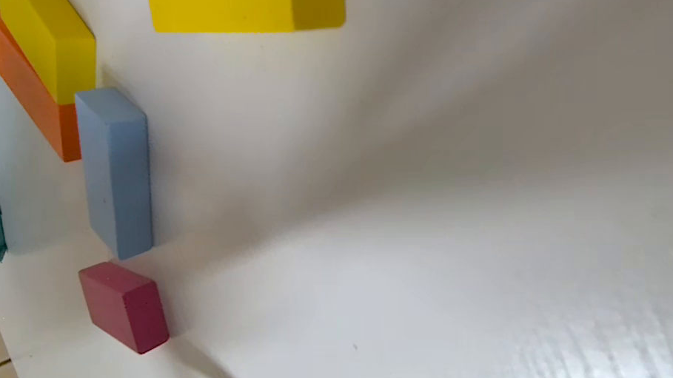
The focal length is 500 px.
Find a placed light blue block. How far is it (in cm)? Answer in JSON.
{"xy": [111, 120], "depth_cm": 16.9}
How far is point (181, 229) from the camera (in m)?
0.18
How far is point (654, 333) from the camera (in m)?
0.08
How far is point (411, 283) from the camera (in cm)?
11.2
